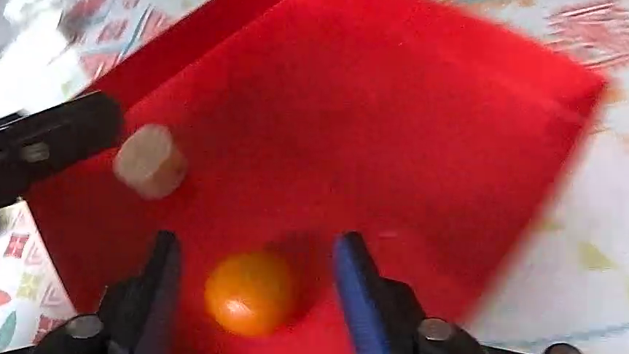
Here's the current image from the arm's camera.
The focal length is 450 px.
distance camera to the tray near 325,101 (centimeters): 24.3
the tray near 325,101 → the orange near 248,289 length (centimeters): 12.3
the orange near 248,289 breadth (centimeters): 3.4
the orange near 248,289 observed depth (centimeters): 15.3
